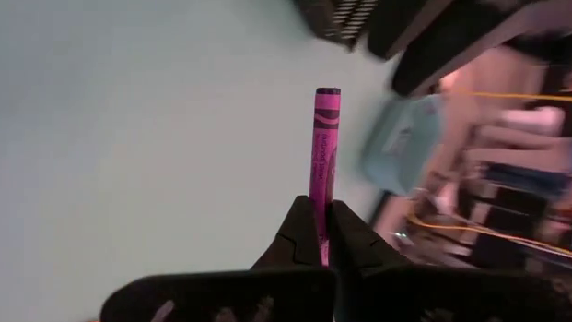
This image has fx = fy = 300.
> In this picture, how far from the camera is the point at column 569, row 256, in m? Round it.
2.05 metres.
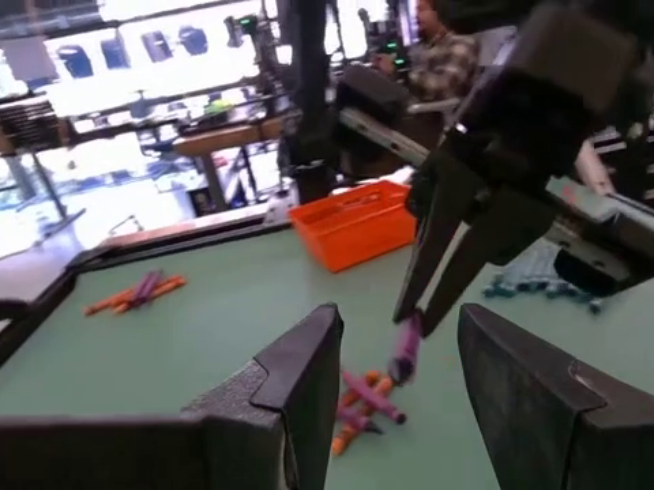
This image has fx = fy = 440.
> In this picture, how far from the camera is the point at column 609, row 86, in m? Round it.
0.18 metres.
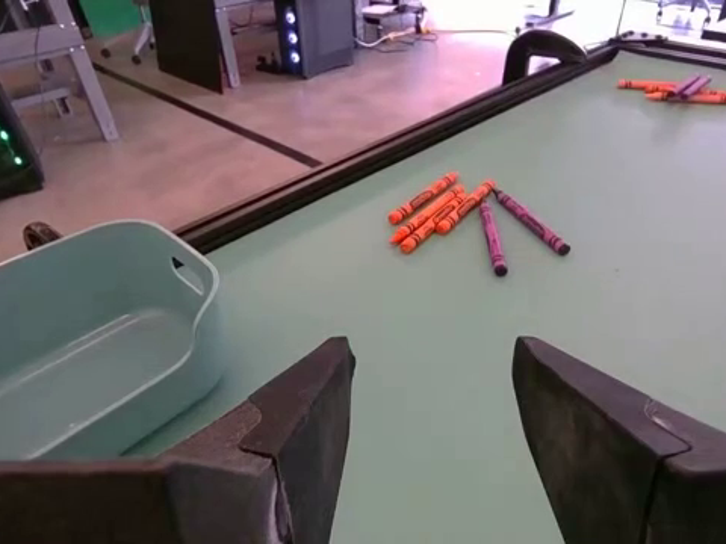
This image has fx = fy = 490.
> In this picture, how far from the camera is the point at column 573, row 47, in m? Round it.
0.59 metres.
